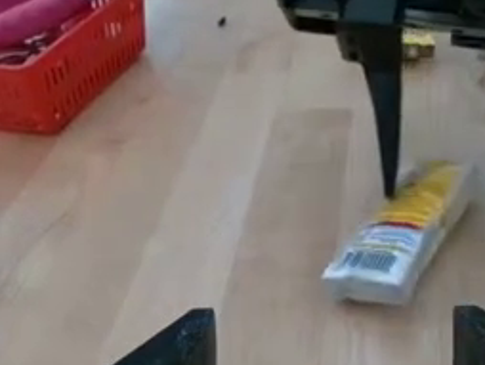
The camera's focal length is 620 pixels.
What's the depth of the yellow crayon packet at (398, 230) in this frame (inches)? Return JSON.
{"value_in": 10.4}
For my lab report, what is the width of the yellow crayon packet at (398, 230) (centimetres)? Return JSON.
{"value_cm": 3.1}
